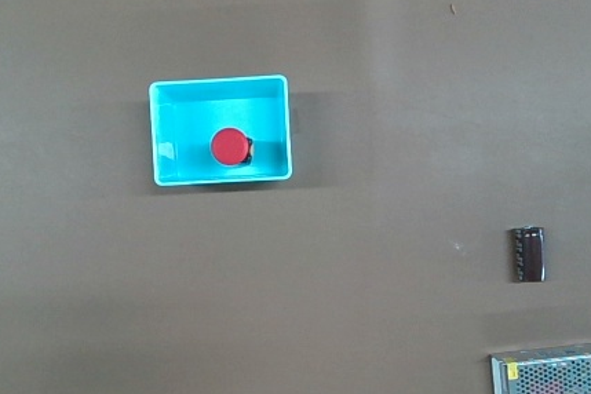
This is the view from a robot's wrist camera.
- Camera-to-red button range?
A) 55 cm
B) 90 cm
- A
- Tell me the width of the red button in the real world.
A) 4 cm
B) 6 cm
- A
